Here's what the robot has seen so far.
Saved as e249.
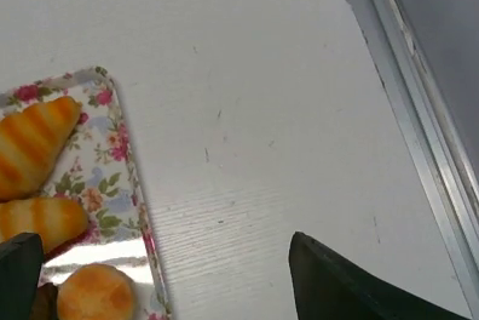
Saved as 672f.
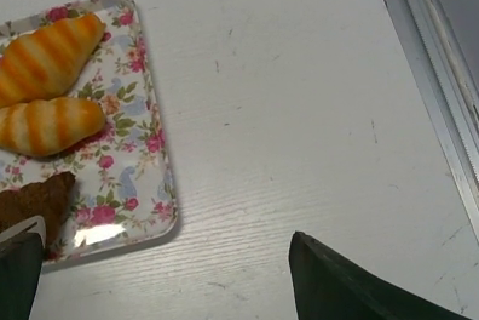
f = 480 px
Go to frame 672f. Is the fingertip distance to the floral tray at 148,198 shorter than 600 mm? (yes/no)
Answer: yes
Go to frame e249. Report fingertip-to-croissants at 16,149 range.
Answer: 330 mm
